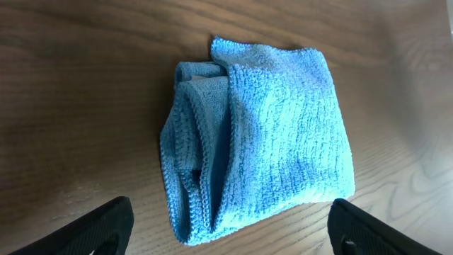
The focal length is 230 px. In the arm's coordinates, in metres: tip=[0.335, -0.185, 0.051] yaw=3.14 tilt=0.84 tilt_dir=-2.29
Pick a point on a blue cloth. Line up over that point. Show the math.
Blue cloth: pixel (257, 156)
Spot straight below the gripper: (173, 193)
Error right in the image ≈ 0.040 m
Error up in the image ≈ 0.023 m
Image right, in the arm's axes = (cos(yaw), sin(yaw)) = (cos(3.14), sin(3.14)) = (-1.000, 0.002)
Image up, in the arm's axes = (-sin(yaw), cos(yaw)) = (-0.002, -1.000)
Move = error right · image right + error up · image up = 0.040 · (-1.000, 0.002) + 0.023 · (-0.002, -1.000) = (-0.040, -0.023) m
Goal = tip + move = (0.335, -0.185) + (-0.040, -0.023) = (0.295, -0.208) m
Distance to move = √((-0.040)² + (-0.023)²) = 0.046 m
Lined up before moving (within 0.02 m)? 0.046 ≥ 0.02, so no
